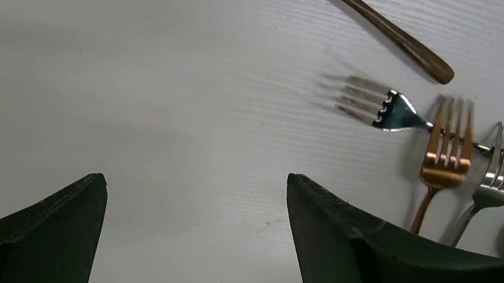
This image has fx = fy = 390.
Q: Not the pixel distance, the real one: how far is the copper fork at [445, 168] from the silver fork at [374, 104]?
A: About 0.062 m.
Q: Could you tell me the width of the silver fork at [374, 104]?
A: About 0.026 m.
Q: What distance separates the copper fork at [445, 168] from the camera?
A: About 0.249 m.
